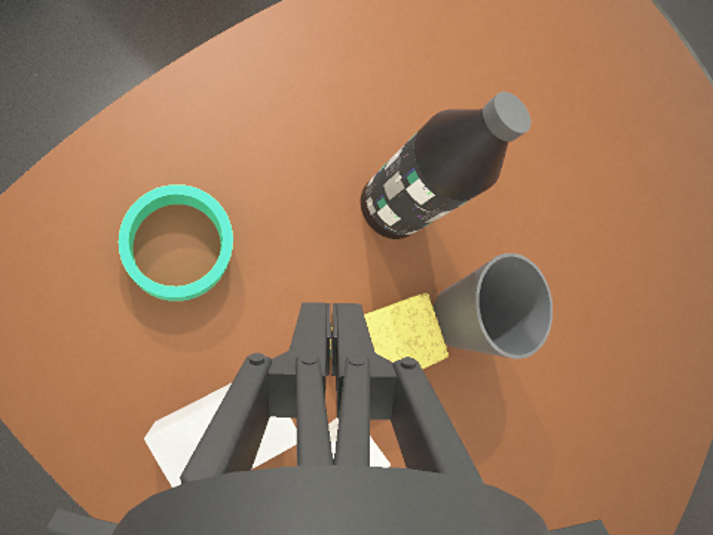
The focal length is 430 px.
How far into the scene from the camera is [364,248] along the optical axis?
1.298 feet

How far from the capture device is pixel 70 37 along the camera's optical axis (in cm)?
99.0

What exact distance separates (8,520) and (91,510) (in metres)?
0.901

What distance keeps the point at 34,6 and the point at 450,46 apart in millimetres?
1409

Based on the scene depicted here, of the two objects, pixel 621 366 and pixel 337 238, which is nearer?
pixel 337 238

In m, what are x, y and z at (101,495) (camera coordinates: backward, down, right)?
(-0.269, 0.188, -0.202)

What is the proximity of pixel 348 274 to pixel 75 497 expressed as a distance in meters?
0.311

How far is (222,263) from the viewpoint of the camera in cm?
32.3

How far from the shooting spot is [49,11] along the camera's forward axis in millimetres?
975

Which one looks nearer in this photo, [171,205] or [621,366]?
[171,205]

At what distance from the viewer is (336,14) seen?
449 mm

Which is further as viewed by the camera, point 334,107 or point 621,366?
point 621,366

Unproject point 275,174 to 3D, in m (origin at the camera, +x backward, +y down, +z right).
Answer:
(-0.379, -0.085, -0.073)

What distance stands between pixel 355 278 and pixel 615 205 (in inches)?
17.39

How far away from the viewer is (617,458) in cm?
47.2

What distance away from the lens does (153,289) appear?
11.79 inches

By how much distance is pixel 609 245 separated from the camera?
53.5 cm
